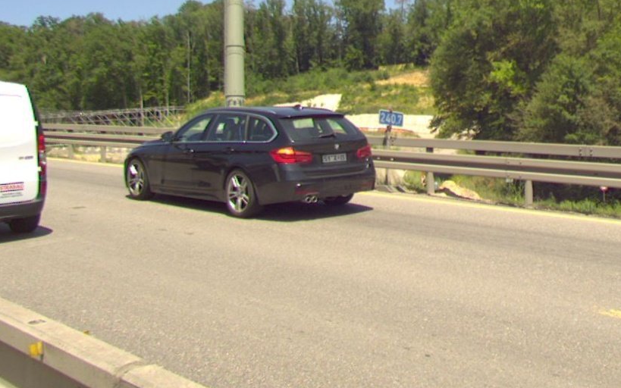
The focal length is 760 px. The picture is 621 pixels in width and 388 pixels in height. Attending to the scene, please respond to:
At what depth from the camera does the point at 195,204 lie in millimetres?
11311

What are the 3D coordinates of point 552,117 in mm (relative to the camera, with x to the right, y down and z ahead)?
(16989, -5045, 51294)

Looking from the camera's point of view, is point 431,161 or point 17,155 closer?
point 17,155

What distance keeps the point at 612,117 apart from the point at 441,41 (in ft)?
110

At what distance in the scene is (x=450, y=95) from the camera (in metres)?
75.1

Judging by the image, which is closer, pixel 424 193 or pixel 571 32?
pixel 424 193

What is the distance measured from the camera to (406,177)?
9169mm

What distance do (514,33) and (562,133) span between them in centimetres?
2285

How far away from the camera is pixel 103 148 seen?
8.07m

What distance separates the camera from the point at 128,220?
10646 mm

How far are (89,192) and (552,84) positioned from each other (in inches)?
1837

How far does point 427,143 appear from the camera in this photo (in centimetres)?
937

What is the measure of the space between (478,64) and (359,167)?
67.0m

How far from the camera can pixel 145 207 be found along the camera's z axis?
1210 centimetres

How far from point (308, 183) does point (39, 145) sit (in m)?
2.91

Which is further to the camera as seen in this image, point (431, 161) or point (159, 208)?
point (159, 208)

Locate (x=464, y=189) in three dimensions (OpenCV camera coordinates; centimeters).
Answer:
(266, -4, 1294)

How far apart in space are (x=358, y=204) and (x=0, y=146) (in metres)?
3.54

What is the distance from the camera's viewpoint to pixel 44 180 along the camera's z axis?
7.70 metres

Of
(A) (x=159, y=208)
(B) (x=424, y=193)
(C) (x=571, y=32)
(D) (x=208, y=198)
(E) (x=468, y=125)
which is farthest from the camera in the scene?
(E) (x=468, y=125)

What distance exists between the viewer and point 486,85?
67.5m

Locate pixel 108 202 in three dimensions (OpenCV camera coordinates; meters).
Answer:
(-1.94, 0.06, 8.17)

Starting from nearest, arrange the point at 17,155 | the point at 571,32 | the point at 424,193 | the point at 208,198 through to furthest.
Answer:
the point at 17,155 < the point at 424,193 < the point at 208,198 < the point at 571,32
